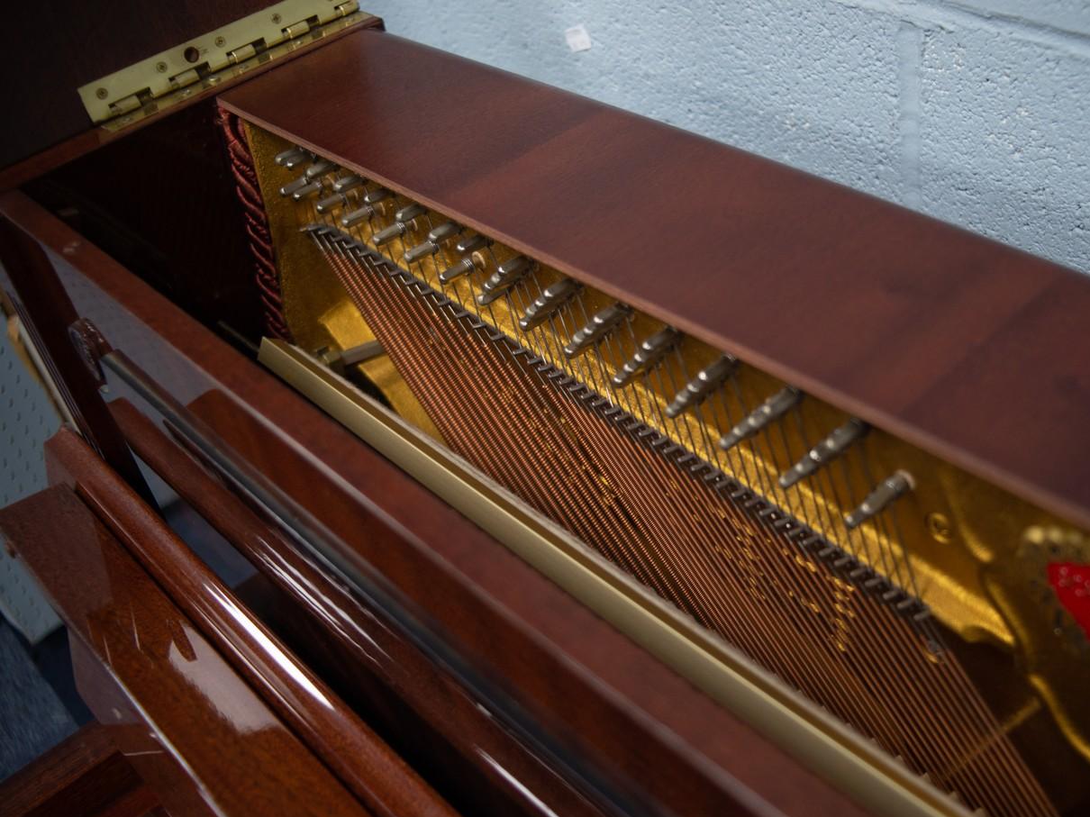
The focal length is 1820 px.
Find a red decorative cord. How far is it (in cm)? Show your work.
Location: (256, 224)
Edge pixels: (226, 111), (280, 338)
Apparent span = √((280 − 226)² + (338 − 111)²) = 233 px
Real span ≈ 13.7 cm
Distance = focal length × real span ÷ apparent span = 1820 × 13.7 ÷ 233 = 107.0 cm
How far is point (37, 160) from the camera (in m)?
1.04
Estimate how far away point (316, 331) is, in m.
1.11
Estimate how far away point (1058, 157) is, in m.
0.95
